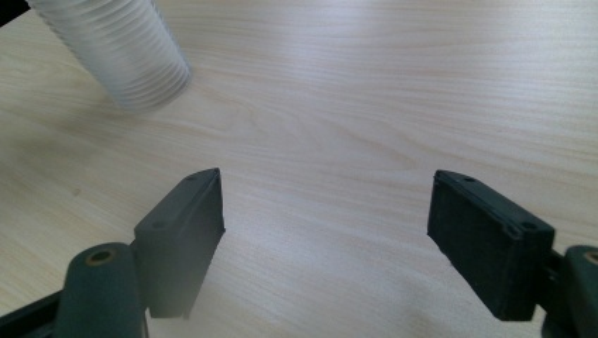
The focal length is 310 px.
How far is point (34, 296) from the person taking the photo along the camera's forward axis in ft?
0.550

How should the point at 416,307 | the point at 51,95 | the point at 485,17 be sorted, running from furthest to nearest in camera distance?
the point at 51,95, the point at 485,17, the point at 416,307

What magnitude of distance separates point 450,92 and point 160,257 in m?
0.194

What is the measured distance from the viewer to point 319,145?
19.2cm

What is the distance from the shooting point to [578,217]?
0.136 meters

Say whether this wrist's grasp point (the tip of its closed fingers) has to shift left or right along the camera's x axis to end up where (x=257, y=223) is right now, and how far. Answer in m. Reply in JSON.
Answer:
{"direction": "left", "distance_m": 0.031}

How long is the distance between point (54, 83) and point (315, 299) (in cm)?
34.4

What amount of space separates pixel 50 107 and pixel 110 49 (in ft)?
0.428

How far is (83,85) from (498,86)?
1.162 feet

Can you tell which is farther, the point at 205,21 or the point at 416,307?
the point at 205,21

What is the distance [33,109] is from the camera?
290mm

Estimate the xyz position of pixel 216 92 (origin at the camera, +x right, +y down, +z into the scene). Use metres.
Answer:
(-0.066, -0.062, 0.247)

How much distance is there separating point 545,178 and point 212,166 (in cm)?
18.5

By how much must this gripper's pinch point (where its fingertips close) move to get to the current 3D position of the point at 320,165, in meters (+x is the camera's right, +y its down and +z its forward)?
(0.004, -0.008, 0.070)

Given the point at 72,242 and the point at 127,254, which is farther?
the point at 72,242

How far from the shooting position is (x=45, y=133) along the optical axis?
0.262m

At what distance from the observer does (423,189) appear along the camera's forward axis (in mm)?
160

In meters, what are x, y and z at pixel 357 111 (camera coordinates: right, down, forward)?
(0.039, -0.037, 0.202)

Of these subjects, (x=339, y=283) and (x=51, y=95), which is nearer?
(x=339, y=283)

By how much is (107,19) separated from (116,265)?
0.201m

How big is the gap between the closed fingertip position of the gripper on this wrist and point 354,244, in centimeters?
5.2

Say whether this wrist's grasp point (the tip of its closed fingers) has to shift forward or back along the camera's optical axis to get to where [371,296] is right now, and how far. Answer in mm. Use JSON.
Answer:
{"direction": "forward", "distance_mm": 22}

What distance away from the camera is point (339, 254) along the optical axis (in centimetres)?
14.9

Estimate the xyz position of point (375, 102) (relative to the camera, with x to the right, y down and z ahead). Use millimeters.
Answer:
(52, -44, 205)

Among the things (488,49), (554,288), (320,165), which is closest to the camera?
(554,288)

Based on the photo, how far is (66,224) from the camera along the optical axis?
0.195m

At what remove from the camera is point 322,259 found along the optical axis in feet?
0.486
